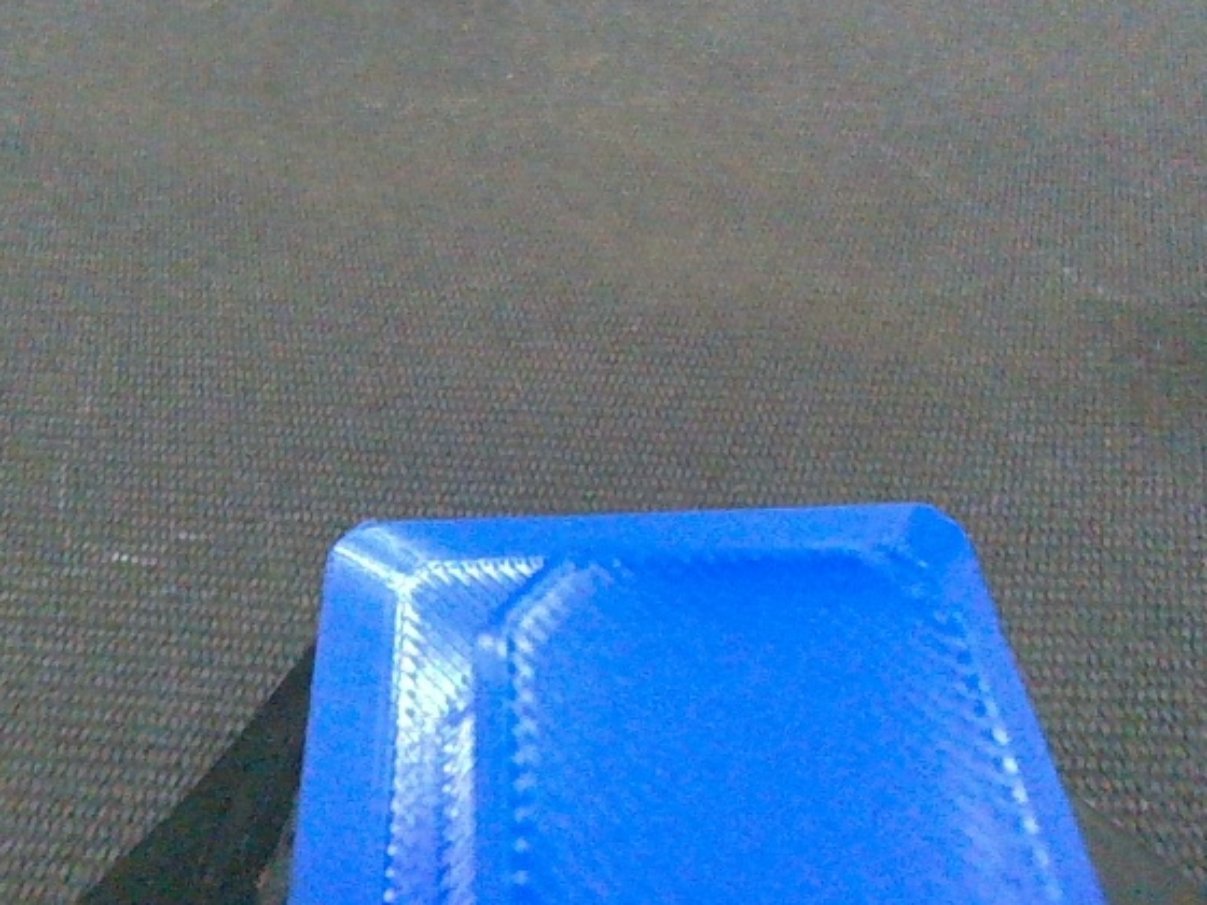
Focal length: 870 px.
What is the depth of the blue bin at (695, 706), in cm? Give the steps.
Real size: about 5.2 cm
Endpoints: (313, 706), (1031, 706)
Size in the image = 1031 - 313 = 718 px
Depth = focal length * real size / size in the image = 870 * 5.2 / 718 = 6.3 cm
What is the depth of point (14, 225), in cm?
18.3
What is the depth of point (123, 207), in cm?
18.6
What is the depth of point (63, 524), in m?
0.138
